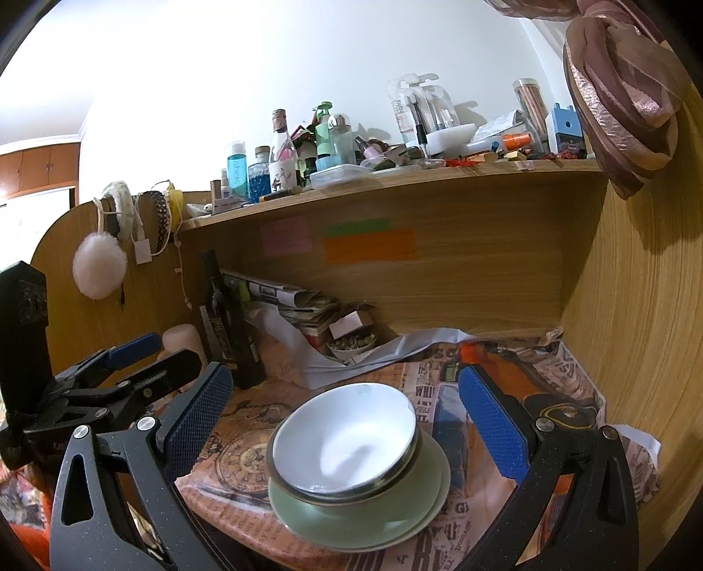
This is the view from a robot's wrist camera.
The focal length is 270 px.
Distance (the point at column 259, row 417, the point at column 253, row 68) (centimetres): 88.8
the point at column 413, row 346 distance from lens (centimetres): 53.6
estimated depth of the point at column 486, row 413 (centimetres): 8.3
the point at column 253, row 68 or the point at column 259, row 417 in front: point at column 259, row 417
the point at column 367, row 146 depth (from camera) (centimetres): 43.2
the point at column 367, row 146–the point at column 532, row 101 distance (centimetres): 32.4
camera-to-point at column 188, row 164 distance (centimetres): 70.4
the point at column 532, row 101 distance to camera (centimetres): 29.7
